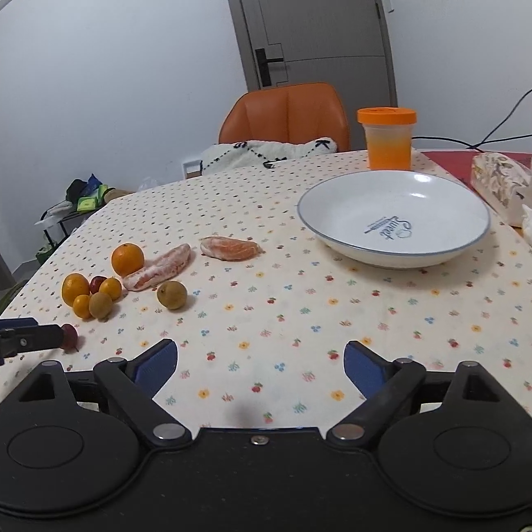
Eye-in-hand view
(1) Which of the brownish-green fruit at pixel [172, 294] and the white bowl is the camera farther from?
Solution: white bowl
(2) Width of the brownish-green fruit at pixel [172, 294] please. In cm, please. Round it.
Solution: 3
